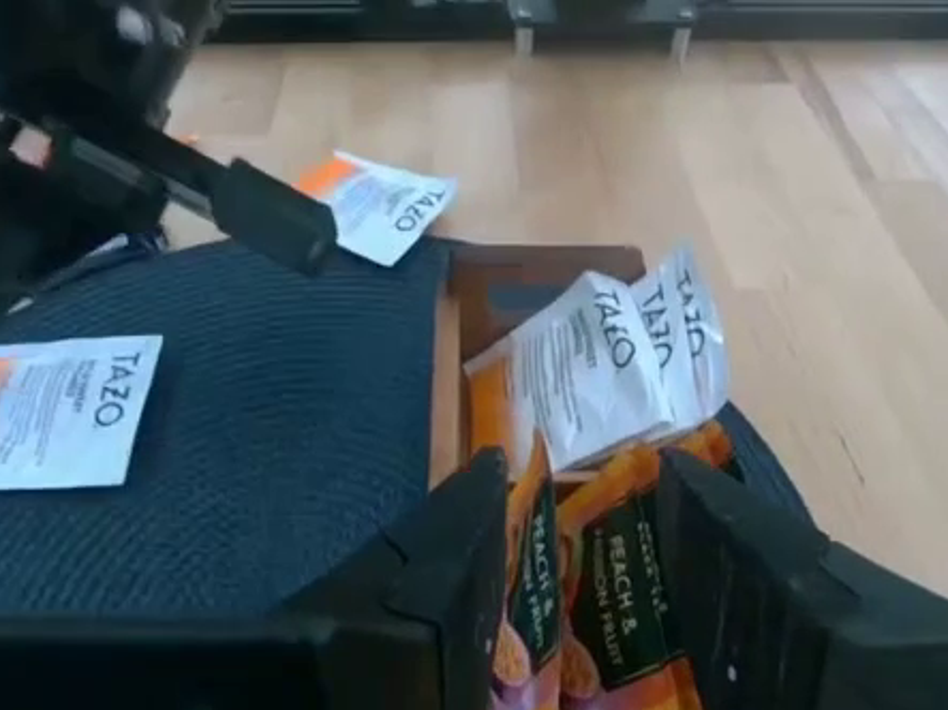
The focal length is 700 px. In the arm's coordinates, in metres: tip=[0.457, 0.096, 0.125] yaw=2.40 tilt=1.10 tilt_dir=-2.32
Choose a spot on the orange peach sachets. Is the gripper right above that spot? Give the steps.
Orange peach sachets: pixel (585, 614)
Where the gripper would land: (565, 678)
Offset right in the picture ≈ 0.006 m
Offset up in the picture ≈ 0.015 m
Picture right, in the arm's axes = (cos(yaw), sin(yaw)) = (cos(2.40), sin(2.40)) = (-0.737, 0.675)
Picture up, in the arm's axes = (-sin(yaw), cos(yaw)) = (-0.675, -0.737)
Move = offset right × picture right + offset up × picture up = 0.006 × (-0.737, 0.675) + 0.015 × (-0.675, -0.737) = (-0.015, -0.007) m
New position = tip + move = (0.457, 0.096) + (-0.015, -0.007) = (0.442, 0.089) m
Distance to move = √((-0.015)² + (-0.007)²) = 0.017 m
Lined up (within 0.02 m)? 0.017 < 0.02, so yes
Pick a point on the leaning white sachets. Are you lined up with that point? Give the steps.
Leaning white sachets: pixel (610, 360)
Where the gripper would land: (565, 678)
Offset right in the picture ≈ 0.018 m
Offset up in the picture ≈ 0.096 m
Picture right, in the arm's axes = (cos(yaw), sin(yaw)) = (cos(2.40), sin(2.40)) = (-0.737, 0.675)
Picture up, in the arm's axes = (-sin(yaw), cos(yaw)) = (-0.675, -0.737)
Move = offset right × picture right + offset up × picture up = 0.018 × (-0.737, 0.675) + 0.096 × (-0.675, -0.737) = (-0.078, -0.059) m
New position = tip + move = (0.457, 0.096) + (-0.078, -0.059) = (0.379, 0.037) m
Distance to move = √((-0.078)² + (-0.059)²) = 0.098 m
Lined up (within 0.02 m)? 0.098 ≥ 0.02, so no
